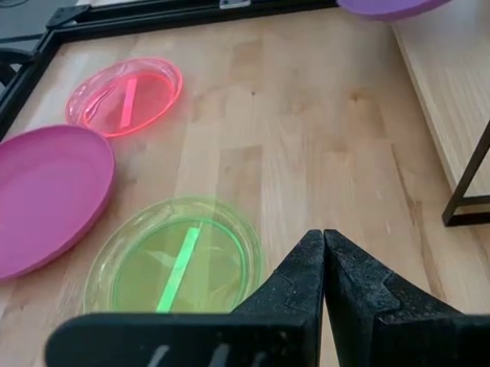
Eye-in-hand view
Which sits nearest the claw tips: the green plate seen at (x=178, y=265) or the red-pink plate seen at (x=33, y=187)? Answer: the green plate
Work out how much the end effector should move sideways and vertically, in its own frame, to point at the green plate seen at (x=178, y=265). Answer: left: 11.6 cm, then down: 11.3 cm
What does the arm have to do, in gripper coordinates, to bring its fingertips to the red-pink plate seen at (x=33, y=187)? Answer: left: 30.4 cm, then down: 7.0 cm, then forward: 25.9 cm
